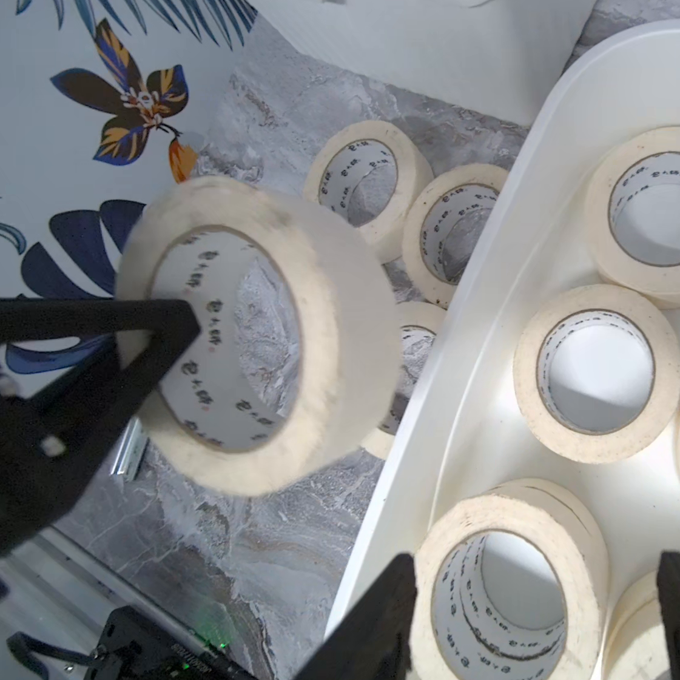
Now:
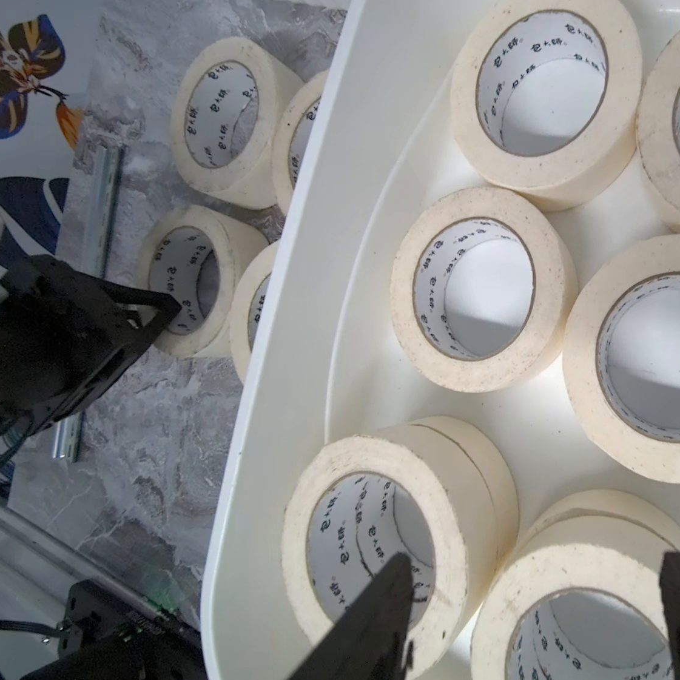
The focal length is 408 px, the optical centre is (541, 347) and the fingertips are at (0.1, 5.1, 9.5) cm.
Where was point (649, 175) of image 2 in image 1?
out of view
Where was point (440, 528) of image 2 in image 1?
[574, 591]
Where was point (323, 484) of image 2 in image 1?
[456, 537]
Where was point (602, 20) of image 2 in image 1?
out of view
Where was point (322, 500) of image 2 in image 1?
[451, 552]
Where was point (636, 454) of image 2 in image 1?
out of view
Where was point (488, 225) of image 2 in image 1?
[607, 316]
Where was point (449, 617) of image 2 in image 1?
[578, 678]
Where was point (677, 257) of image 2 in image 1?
out of view
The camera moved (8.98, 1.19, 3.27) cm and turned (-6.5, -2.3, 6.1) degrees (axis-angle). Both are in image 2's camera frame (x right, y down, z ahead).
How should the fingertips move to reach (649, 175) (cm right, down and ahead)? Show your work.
Same point in image 1: out of view, so can't triangulate
Depth: about 21.6 cm
Right of the camera: about 5.8 cm
Down from the camera: about -8.5 cm
Offset = (right, down, depth) - fingertips = (5.8, -8.5, 21.6) - (0.1, 5.1, 9.5) = (5.7, -13.6, 12.1) cm
Between the fingers? no
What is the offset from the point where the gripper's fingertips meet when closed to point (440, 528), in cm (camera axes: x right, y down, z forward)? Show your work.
Same point in image 1: (574, 591)
Lens distortion: small
Corrected for the turn = (574, 591) rotated by (6.5, 2.3, -6.1) degrees = (610, 528)
Shift in x = 610 - 440 = 170 px
Pixels from centre = 610 - 541 = 69 px
Depth = (focal length * move right - pixels from centre * move ahead) / shift = (408 * 8.98 - 69 * 3.27) / 170 = (3663.84 - 225.63) / 170 = 3438.21 / 170 = 20.2 cm
Right of the camera: about -5.0 cm
Down from the camera: about 8.4 cm
Offset = (right, down, depth) - fingertips = (-5.0, 8.4, 20.2) - (0.1, 5.1, 9.5) = (-5.1, 3.3, 10.7) cm
Between the fingers? no
